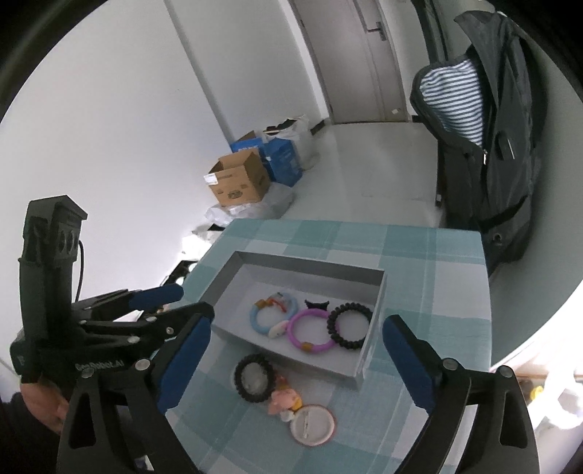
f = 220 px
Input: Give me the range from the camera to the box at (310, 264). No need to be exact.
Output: 225 mm
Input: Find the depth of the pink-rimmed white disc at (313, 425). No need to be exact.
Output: 157 mm
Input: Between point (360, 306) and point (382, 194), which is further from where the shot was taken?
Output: point (382, 194)
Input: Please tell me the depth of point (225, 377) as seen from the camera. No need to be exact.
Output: 216 mm
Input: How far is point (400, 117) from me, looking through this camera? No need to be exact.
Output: 1778 mm
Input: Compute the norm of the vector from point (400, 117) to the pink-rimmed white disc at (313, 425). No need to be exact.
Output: 2426 mm
